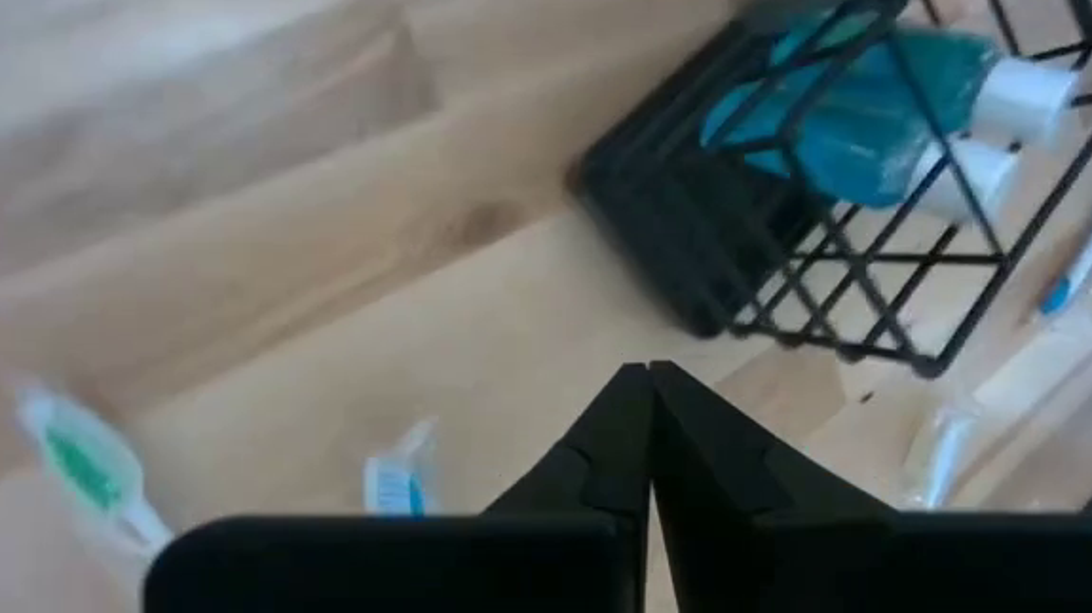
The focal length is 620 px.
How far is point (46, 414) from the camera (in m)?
0.148
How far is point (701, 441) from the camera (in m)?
0.074
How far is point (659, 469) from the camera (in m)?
0.089
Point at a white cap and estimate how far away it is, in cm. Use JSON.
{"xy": [1024, 99], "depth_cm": 17.4}
